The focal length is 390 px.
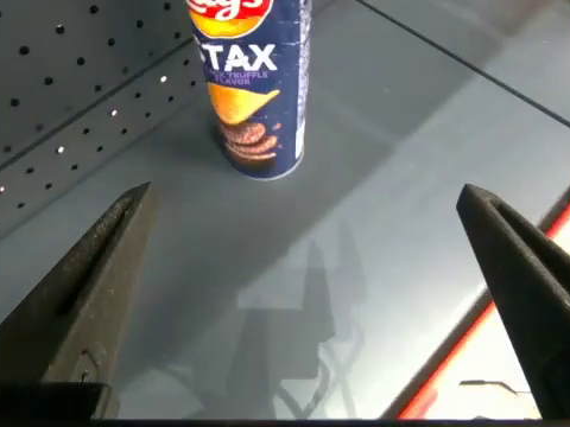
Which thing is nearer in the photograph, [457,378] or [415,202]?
[457,378]

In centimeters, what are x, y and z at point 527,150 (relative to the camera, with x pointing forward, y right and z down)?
(31.8, 19.2, -5.0)

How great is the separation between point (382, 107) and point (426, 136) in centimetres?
4.4

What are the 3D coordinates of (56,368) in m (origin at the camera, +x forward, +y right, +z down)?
(0.066, -0.039, 0.026)

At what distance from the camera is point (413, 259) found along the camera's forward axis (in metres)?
0.276

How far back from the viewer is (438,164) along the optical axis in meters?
0.311

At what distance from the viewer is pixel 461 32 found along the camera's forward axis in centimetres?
37.5

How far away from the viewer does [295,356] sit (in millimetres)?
247

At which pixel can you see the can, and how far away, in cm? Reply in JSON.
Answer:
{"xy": [253, 83], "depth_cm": 20.4}

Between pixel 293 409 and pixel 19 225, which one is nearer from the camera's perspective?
pixel 293 409

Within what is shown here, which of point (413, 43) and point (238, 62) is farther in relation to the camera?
point (413, 43)

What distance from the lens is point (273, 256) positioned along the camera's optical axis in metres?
0.276

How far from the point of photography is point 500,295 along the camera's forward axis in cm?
10.3

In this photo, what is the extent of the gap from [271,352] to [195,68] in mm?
223

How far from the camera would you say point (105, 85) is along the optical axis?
0.266 m

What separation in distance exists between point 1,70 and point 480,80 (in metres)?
0.354

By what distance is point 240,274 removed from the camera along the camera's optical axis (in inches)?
10.66

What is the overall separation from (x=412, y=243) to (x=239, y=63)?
0.171 m
